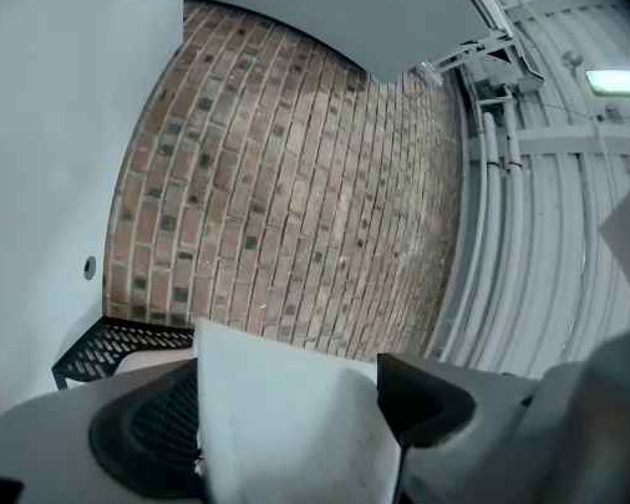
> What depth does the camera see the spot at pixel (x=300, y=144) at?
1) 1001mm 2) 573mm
2
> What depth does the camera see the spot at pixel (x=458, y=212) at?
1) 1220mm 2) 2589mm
1
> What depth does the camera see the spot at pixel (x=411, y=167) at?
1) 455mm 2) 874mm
2
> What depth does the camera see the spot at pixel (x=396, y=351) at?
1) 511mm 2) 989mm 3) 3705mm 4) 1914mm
2
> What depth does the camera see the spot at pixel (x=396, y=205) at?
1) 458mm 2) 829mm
2
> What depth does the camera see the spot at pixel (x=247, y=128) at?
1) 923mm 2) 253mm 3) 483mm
3
